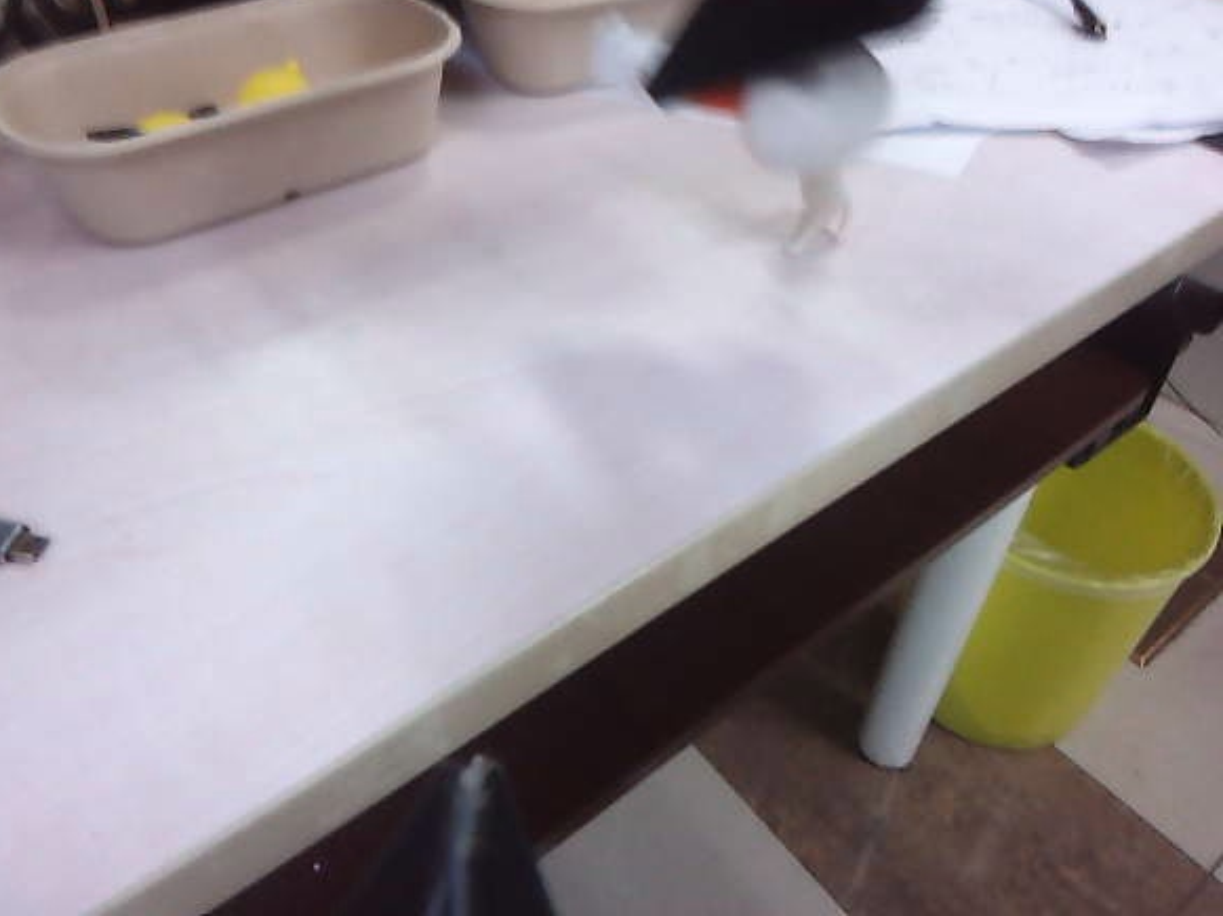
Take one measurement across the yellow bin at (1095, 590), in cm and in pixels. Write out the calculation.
Actual size ≈ 36.0 cm
Opposite edges: (958, 733), (1180, 447)
Size in the image = √((1180 - 958)² + (733 - 447)²) = 362 px
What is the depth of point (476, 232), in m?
0.38
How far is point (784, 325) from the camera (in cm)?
32.8
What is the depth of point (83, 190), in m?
0.35
